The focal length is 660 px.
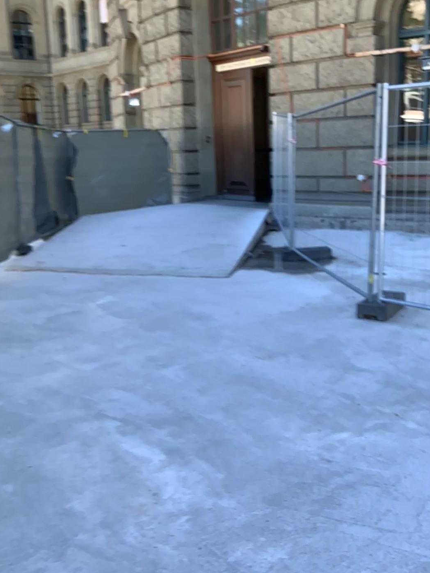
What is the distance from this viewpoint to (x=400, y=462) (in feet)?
9.95

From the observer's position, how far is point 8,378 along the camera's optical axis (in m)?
4.29

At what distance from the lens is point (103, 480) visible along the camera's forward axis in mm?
2940

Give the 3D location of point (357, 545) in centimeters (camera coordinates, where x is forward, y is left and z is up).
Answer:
(240, -52, -94)

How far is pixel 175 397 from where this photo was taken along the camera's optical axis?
3925 mm

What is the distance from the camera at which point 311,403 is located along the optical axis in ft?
12.4

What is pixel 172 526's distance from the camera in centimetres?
256

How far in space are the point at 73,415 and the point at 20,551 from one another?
1270mm

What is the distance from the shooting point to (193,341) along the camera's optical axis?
5019 mm

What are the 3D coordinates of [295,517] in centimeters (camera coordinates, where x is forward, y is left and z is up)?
(260, -32, -91)

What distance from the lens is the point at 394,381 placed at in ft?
13.5

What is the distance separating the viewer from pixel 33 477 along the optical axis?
2.99 meters

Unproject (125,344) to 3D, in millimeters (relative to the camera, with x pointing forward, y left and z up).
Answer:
(4976, 663, -435)
